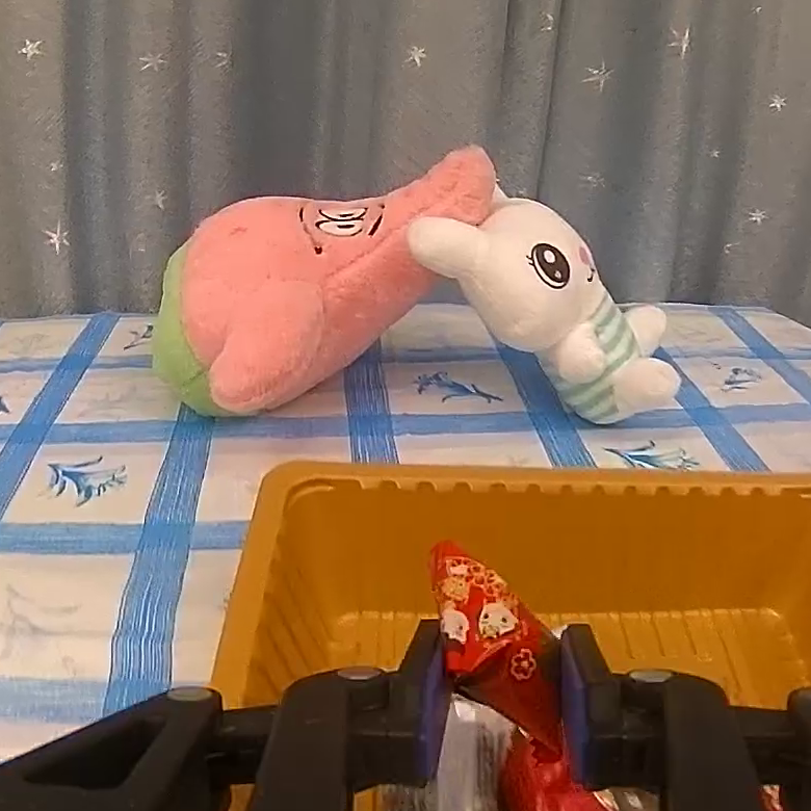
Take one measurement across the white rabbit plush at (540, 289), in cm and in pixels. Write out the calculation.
Physical size: about 16.3 cm
Edges: (471, 224), (664, 407)
Size in the image = sqrt((664 - 471)^2 + (407 - 224)^2) = 266 px
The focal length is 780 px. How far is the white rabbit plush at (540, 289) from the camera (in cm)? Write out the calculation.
Depth = focal length * physical size / size in the image = 780 * 16.3 / 266 = 47.8 cm
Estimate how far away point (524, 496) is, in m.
0.33
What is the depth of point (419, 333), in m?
0.63
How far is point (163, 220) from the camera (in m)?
0.64
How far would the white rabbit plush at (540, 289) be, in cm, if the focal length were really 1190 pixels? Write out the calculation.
Depth = focal length * physical size / size in the image = 1190 * 16.3 / 266 = 72.9 cm
